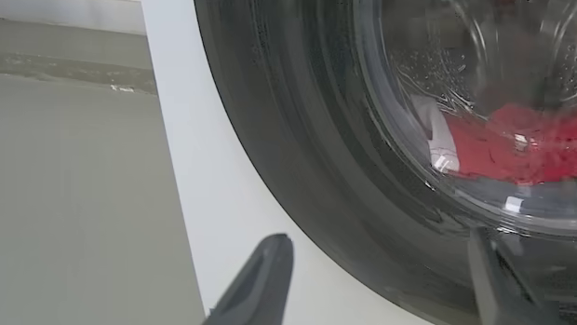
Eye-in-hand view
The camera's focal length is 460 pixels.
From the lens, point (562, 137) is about 32 cm away.
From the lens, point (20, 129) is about 101 cm away.
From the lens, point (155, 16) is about 31 cm away.
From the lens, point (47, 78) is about 119 cm away.
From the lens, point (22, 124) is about 103 cm away.
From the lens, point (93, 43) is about 119 cm away.
